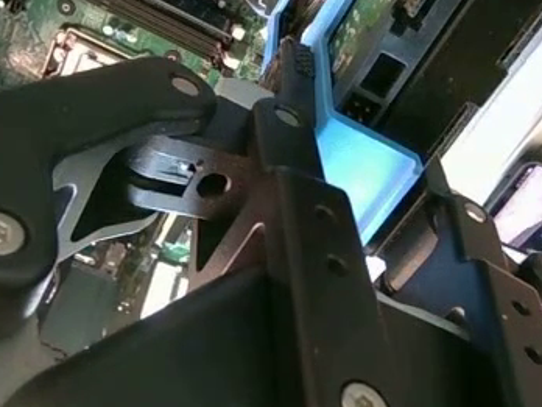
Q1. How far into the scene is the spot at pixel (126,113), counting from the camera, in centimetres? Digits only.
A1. 9.6

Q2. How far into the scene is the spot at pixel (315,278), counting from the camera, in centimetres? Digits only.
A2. 7.7

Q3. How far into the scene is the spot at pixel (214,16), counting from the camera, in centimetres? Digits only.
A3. 37.7

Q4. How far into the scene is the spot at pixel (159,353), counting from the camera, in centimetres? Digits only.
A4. 6.7

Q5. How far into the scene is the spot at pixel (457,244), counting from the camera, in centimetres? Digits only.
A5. 11.2

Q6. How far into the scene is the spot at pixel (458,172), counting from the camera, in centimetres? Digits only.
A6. 46.9

